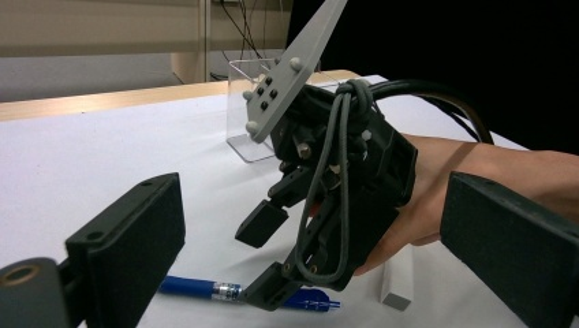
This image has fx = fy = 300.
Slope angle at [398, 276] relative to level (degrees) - 2 degrees
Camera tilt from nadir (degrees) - 54 degrees
